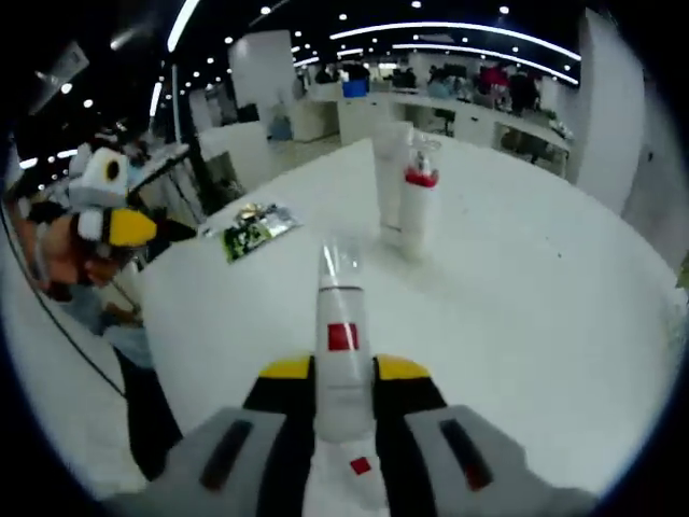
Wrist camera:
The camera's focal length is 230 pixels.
what is distance of the surface at (335, 393) to the camera
Approximately 8.8 centimeters
Estimate how far from the lens the surface at (419, 332) is.
Approximately 24.3 centimeters
For this image, is the surface at (453, 341) less than 50 centimeters away from the camera? True or false?
True
In this image, is the surface at (231, 306) over 54 centimeters away from the camera? True or false?
False
Give the depth of the surface at (292, 162) relative to the camera.
Approximately 277.0 centimeters
